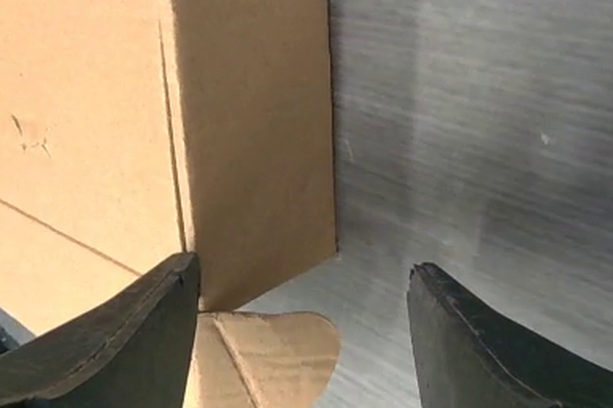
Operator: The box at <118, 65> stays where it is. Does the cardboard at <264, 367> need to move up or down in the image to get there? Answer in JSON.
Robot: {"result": "up"}
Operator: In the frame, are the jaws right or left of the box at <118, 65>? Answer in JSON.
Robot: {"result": "right"}
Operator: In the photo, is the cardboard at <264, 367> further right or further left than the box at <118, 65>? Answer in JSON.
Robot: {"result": "right"}
